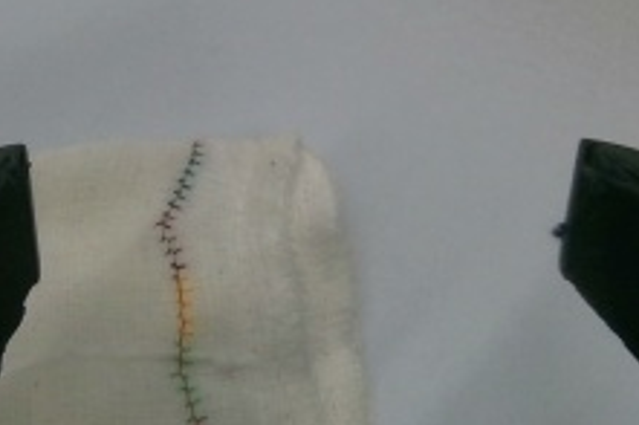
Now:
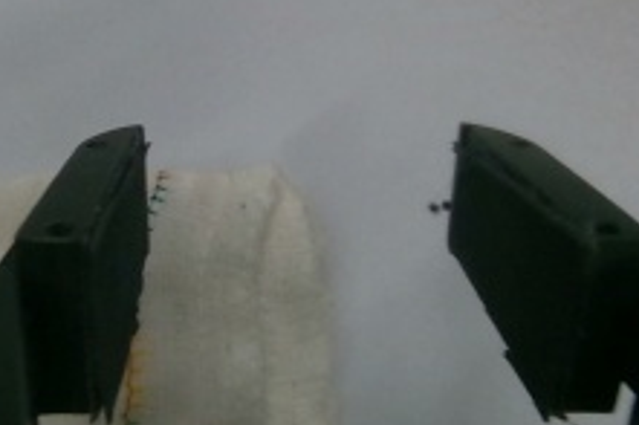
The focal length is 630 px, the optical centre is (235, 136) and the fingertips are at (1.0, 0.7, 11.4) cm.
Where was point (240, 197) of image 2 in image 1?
[269, 156]
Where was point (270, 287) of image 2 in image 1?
[298, 234]
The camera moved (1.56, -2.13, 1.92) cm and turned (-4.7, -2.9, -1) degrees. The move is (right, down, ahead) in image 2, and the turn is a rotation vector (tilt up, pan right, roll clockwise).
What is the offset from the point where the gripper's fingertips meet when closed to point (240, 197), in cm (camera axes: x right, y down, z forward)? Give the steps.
In image 1: (269, 156)
Lens distortion: small
Corrected for the turn = (269, 156) rotated by (4.7, 2.9, 1) degrees = (301, 105)
Disparity in y = 105 - 197 = -92 px
Pixels from centre = 105 - 136 = -31 px
Depth = (focal length × move down - pixels from centre × move ahead) / disparity = (630 × (-2.13) - (-31) × 1.92) / (-92) = (-1341.9 - (-59.52)) / (-92) = -1282.38 / (-92) = 13.9 cm
Right of the camera = (x - centre x) × depth / focal length = (240 - 235) × 13.9 / 630 = 0.1 cm
Down from the camera = (y - centre y) × depth / focal length = (197 - 136) × 13.9 / 630 = 1.3 cm
Offset = (right, down, depth) - fingertips = (0.1, 1.3, 13.9) - (1.0, 0.7, 11.4) = (-0.9, 0.6, 2.5) cm
Between the fingers? no
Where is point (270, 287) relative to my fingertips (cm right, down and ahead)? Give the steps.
In image 1: (298, 234)
Lens distortion: small
Corrected for the turn = (298, 234) rotated by (4.7, 2.9, 1) degrees = (328, 183)
Disparity in y = 183 - 287 = -104 px
Pixels from centre = 183 - 136 = 47 px
Depth = (focal length × move down - pixels from centre × move ahead) / disparity = (630 × (-2.13) - 47 × 1.92) / (-104) = (-1341.9 - 90.24) / (-104) = -1432.14 / (-104) = 13.8 cm
Right of the camera = (x - centre x) × depth / focal length = (270 - 235) × 13.8 / 630 = 0.8 cm
Down from the camera = (y - centre y) × depth / focal length = (287 - 136) × 13.8 / 630 = 3.3 cm
Offset = (right, down, depth) - fingertips = (0.8, 3.3, 13.8) - (1.0, 0.7, 11.4) = (-0.2, 2.6, 2.4) cm
Between the fingers? no
